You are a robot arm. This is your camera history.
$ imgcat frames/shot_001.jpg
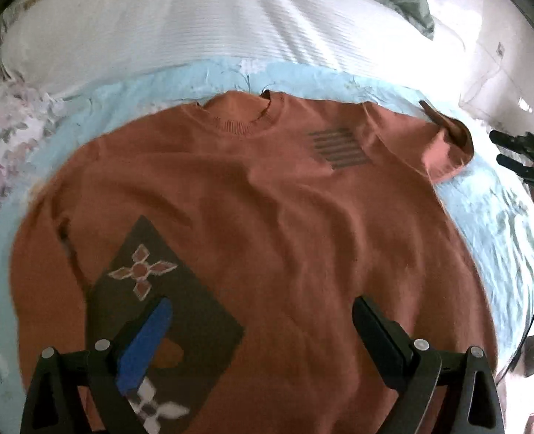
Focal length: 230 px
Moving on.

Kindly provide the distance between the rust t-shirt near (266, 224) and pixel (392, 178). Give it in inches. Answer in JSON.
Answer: {"answer_in": 7.3}
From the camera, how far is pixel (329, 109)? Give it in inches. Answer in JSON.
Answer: {"answer_in": 13.3}
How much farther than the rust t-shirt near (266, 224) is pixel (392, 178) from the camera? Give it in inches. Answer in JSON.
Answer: {"answer_in": 2.0}
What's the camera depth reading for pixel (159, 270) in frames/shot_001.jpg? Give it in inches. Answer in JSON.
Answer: {"answer_in": 7.2}
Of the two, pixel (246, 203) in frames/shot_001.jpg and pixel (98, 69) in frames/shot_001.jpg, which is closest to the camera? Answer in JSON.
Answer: {"answer": "pixel (246, 203) in frames/shot_001.jpg"}
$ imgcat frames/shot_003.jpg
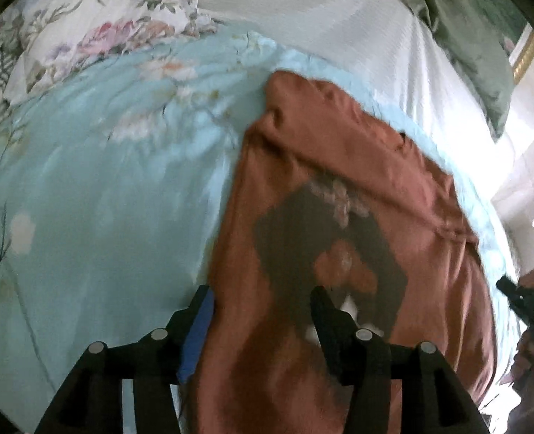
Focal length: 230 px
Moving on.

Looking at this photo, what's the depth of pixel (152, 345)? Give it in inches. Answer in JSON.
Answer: {"answer_in": 2.5}
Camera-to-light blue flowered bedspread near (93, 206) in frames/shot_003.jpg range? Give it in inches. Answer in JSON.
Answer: {"answer_in": 4.9}
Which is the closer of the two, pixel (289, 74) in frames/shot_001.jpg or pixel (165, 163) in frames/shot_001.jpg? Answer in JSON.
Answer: {"answer": "pixel (165, 163) in frames/shot_001.jpg"}
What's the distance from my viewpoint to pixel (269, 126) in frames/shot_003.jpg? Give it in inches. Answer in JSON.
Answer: {"answer_in": 8.7}
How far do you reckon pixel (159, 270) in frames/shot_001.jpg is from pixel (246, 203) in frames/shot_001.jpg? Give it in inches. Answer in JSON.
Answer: {"answer_in": 4.2}
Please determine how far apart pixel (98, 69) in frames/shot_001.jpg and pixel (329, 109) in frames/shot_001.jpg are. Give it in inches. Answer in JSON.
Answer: {"answer_in": 19.2}
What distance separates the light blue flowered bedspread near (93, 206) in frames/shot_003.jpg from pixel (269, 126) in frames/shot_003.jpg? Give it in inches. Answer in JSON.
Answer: {"answer_in": 7.0}
